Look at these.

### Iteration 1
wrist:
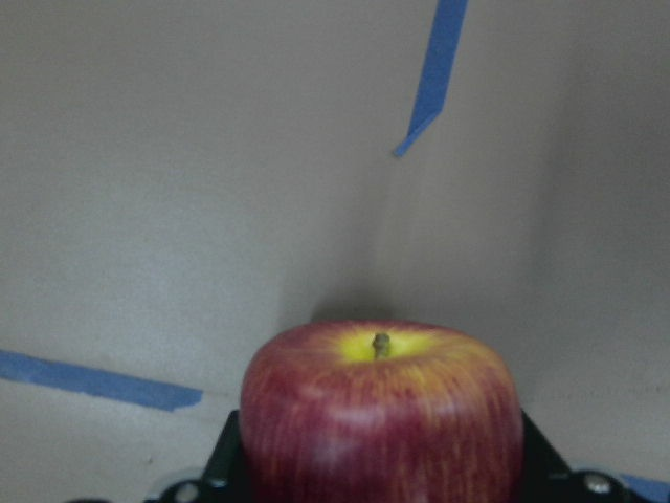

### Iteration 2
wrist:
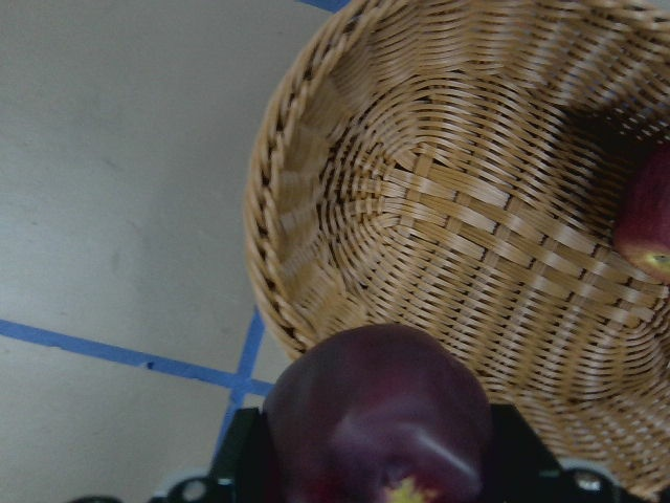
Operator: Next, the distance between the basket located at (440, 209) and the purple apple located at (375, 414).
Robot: 8.0 inches
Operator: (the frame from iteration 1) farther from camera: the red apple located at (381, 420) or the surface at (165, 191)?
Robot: the surface at (165, 191)
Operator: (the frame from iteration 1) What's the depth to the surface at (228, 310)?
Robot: 6.8 inches
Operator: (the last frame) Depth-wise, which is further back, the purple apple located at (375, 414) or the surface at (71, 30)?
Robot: the surface at (71, 30)
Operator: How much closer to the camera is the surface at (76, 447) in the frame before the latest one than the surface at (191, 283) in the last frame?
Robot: 4.9 inches
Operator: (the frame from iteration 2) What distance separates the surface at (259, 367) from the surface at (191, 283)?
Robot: 2.7 inches
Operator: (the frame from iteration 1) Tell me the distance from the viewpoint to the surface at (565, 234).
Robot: 6.7 inches
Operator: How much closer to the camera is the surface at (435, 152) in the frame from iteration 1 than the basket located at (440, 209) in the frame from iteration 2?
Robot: 5.1 inches
